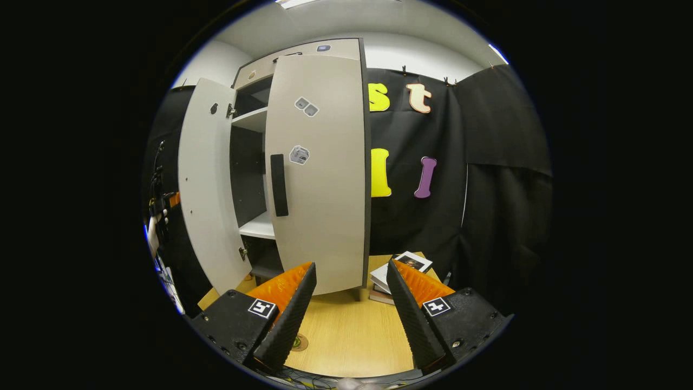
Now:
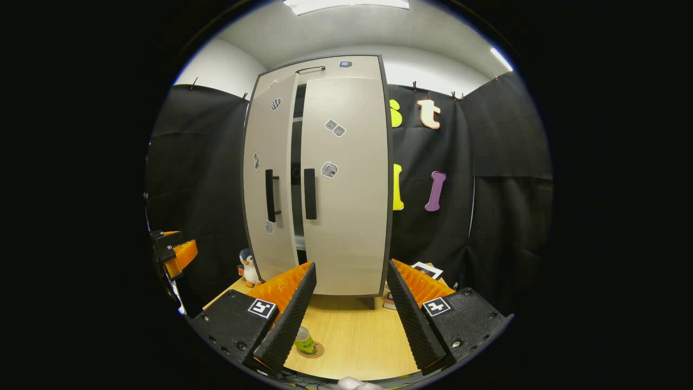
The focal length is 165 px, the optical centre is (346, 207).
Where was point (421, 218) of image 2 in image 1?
[410, 205]
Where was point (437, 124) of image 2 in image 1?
[428, 109]
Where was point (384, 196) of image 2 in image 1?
[361, 183]
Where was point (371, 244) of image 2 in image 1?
[349, 233]
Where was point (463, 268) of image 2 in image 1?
[456, 259]
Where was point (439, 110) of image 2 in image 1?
[430, 94]
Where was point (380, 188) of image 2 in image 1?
[357, 174]
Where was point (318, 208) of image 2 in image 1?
[289, 199]
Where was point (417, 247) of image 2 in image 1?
[404, 234]
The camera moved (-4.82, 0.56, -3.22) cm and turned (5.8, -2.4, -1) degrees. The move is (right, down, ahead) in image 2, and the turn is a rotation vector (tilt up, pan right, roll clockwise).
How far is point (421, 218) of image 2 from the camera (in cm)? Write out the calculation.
Match in image 1: (410, 205)
Lens distortion: small
Without the rotation = (410, 205) rotated by (-5.8, 2.4, 1) degrees = (418, 223)
Disparity in y = 223 − 218 = 5 px, too small to triangulate
Depth by eye ≈ 101.5 cm
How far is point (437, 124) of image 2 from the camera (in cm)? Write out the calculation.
Match in image 1: (428, 109)
Lens distortion: too large to triangulate
Depth by eye ≈ 88.4 cm
